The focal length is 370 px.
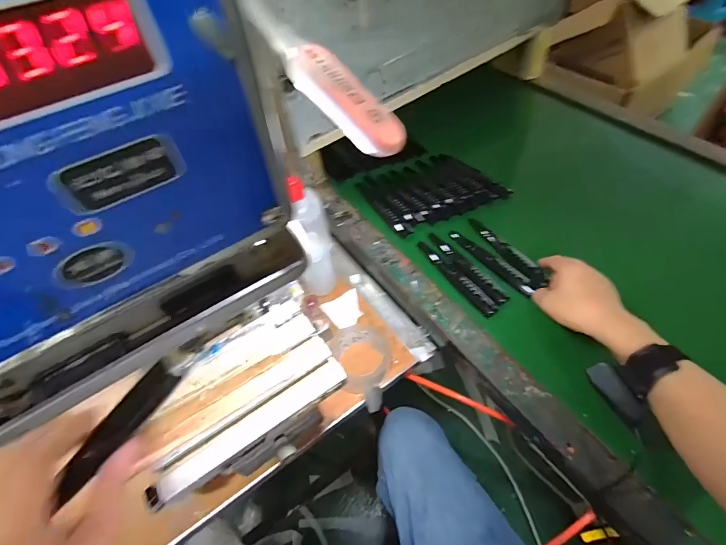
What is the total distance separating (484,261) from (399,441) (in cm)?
33.6

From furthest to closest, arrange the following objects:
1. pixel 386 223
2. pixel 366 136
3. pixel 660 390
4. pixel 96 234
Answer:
pixel 386 223, pixel 660 390, pixel 366 136, pixel 96 234

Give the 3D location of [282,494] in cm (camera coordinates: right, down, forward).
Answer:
(-22.6, 62.3, 104.1)

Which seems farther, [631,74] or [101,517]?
[631,74]

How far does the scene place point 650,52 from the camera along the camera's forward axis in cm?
147.7

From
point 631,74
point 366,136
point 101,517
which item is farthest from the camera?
point 631,74

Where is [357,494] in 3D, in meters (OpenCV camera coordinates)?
(-0.017, 0.673, 1.124)

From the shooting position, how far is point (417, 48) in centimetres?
71.7

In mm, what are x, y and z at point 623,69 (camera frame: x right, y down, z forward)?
(1066, -832, 1518)

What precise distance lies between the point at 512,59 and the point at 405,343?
2.500ft

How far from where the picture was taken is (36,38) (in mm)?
84

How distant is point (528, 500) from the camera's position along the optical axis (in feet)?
3.363

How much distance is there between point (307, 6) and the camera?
55.4 centimetres

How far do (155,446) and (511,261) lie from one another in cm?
54.3

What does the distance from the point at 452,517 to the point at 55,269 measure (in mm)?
598

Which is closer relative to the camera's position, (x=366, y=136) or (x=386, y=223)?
(x=366, y=136)

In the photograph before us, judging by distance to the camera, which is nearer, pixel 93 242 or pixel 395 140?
pixel 93 242

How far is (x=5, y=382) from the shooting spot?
16.5 cm

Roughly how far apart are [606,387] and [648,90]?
1.652m

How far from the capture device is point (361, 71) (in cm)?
66.0

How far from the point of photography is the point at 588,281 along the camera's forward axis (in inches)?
19.39

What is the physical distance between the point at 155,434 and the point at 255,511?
923mm

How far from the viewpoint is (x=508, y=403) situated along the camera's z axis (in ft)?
1.622
